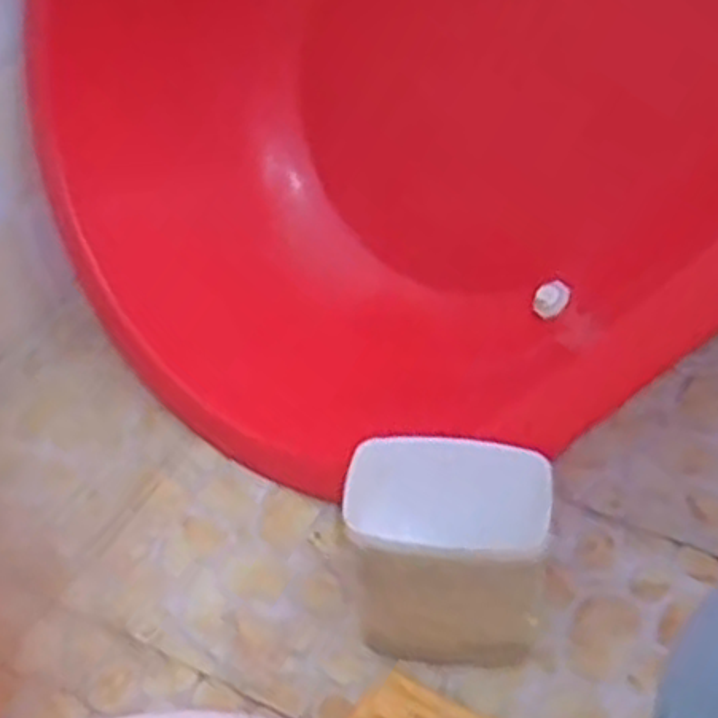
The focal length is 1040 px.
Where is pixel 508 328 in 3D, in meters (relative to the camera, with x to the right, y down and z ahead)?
(0.149, -0.030, 1.037)

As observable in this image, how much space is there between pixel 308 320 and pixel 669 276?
46.9cm

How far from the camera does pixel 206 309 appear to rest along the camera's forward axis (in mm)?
1008

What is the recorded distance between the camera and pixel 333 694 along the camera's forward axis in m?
0.821

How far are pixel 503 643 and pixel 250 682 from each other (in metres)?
0.204

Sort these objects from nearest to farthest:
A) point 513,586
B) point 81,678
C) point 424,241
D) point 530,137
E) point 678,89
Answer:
point 513,586 < point 81,678 < point 678,89 < point 530,137 < point 424,241

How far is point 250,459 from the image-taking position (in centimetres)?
96.7

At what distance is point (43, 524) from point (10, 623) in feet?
0.336

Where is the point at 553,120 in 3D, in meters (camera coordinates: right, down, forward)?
(0.186, -0.229, 1.003)

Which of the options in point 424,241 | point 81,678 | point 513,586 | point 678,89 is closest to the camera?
point 513,586

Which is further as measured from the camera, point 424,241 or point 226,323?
point 424,241

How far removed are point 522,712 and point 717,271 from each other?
2.014 feet

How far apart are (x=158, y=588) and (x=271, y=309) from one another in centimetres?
30.0

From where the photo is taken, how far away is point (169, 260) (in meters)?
1.009

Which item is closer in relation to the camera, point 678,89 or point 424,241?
point 678,89

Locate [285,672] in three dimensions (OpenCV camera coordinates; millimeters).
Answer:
(-59, 252, 833)

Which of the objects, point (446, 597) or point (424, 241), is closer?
point (446, 597)

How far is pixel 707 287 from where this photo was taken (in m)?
1.224

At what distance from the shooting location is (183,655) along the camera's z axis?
84.1cm

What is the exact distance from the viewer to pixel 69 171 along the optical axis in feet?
3.234

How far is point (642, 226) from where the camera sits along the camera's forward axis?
118.7 cm

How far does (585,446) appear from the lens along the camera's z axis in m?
0.951

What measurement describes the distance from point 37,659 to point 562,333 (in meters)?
0.558
